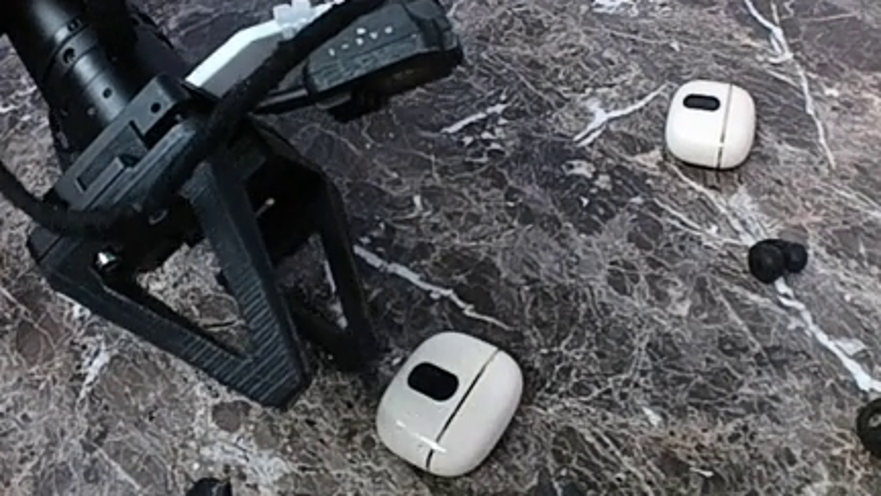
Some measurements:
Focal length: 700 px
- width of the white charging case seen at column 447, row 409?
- The white charging case seen at column 447, row 409 is roughly 0.044 metres across.
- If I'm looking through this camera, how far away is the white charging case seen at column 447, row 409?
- The white charging case seen at column 447, row 409 lies at roughly 0.232 metres from the camera.
